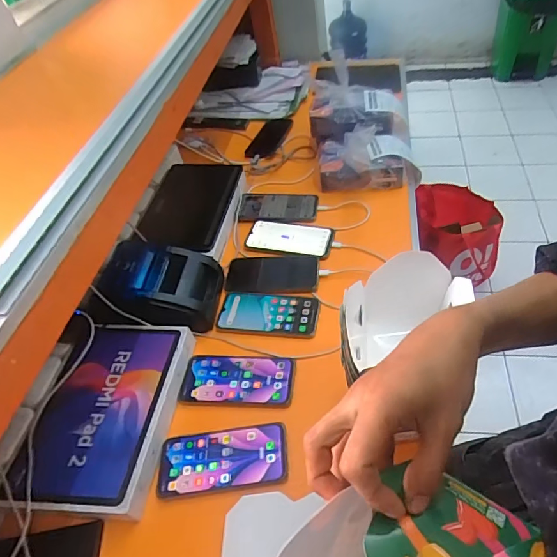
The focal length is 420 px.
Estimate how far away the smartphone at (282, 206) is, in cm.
89.8
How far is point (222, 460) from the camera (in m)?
0.56
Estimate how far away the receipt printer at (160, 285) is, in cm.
70.3
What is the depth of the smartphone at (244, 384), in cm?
63.9
